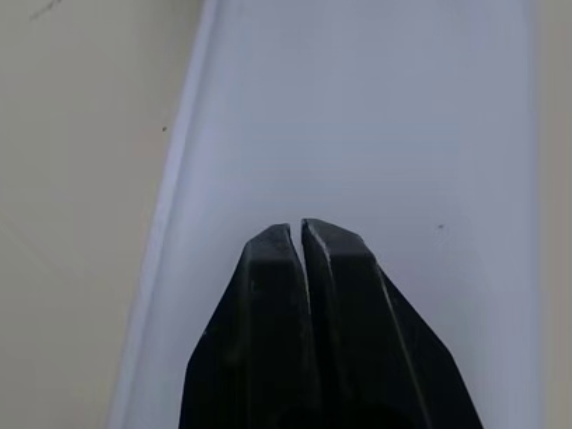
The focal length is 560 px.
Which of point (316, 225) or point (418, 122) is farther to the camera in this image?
point (418, 122)

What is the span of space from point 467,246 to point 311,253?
0.057 meters

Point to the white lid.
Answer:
[365, 53]

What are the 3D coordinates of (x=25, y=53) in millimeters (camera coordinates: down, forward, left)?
(-45, 148, 73)

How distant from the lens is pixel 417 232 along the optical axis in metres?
0.118

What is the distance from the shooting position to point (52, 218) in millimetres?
132

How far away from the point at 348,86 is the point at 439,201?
0.106 ft

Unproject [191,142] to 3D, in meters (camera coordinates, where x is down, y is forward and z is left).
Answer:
(-0.015, 0.113, 0.020)

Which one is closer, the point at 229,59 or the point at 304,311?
the point at 304,311

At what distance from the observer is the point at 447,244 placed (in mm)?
123

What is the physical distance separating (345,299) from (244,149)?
50 mm

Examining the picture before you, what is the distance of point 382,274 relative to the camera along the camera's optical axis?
77 millimetres

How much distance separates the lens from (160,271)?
0.378 ft

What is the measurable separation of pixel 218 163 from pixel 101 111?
49 mm

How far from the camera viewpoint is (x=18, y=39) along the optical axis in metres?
0.149

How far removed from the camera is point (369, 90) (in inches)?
4.86

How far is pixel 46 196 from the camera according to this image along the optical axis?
134 millimetres

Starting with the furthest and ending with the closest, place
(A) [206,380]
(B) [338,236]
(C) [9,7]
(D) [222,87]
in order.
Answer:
(C) [9,7] > (D) [222,87] > (B) [338,236] > (A) [206,380]
